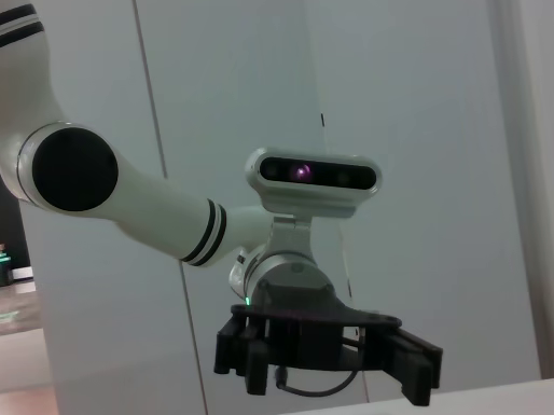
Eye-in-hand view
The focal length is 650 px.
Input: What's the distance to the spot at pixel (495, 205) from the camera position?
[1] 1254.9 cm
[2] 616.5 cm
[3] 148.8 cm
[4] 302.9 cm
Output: [3] 148.8 cm
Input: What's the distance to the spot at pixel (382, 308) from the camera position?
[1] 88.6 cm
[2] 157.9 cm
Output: [2] 157.9 cm
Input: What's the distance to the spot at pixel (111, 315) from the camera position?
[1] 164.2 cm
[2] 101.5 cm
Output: [1] 164.2 cm
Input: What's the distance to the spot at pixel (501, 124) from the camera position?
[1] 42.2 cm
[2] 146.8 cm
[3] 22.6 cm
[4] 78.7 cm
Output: [2] 146.8 cm
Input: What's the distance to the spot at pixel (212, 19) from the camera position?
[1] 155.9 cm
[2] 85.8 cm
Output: [1] 155.9 cm
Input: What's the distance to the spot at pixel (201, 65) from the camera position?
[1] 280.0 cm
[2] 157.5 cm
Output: [2] 157.5 cm
